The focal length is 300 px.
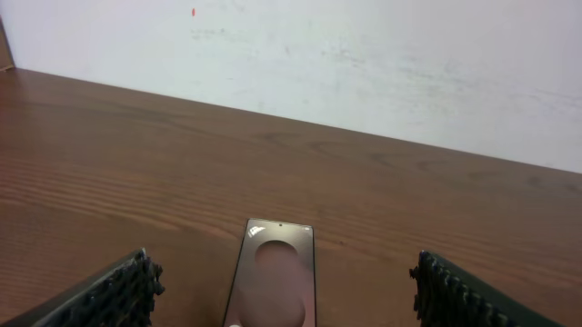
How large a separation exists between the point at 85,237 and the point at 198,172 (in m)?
0.15

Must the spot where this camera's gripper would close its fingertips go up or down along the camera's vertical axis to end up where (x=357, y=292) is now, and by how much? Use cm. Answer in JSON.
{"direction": "down", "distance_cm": 9.3}

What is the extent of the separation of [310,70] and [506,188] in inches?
16.54

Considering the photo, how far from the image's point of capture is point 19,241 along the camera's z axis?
266mm

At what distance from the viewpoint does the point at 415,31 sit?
1.717 feet

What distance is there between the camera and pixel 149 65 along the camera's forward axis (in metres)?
0.56

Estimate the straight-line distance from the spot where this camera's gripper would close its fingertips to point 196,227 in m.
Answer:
0.25

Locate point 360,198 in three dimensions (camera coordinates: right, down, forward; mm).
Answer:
(96, 49, 422)

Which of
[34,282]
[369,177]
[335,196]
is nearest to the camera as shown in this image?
[34,282]

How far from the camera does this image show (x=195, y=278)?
0.27 meters

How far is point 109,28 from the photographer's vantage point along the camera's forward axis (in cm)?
52.8

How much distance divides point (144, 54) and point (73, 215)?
1.186ft

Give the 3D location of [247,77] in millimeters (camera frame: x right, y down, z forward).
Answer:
(-87, -166, 567)

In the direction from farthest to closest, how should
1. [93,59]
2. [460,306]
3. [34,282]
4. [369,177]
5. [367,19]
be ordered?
1. [93,59]
2. [367,19]
3. [369,177]
4. [34,282]
5. [460,306]

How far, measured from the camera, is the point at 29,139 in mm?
392

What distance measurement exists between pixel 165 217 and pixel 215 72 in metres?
0.33

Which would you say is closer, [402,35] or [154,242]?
[154,242]

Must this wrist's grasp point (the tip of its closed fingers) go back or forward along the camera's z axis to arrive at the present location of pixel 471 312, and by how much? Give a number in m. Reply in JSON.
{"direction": "back", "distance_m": 0.029}

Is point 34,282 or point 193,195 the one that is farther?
point 193,195

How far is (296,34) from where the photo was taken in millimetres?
526

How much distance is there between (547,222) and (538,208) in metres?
0.04

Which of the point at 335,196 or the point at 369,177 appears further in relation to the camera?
the point at 369,177

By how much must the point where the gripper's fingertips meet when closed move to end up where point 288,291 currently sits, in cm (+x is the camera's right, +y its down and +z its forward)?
(-0.3, 8.6, 18.1)

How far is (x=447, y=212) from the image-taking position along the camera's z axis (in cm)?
43.4

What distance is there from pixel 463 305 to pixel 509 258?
1.291ft

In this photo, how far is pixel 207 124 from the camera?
1.714ft

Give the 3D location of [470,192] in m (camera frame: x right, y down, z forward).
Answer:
(0.300, 0.048, 0.497)
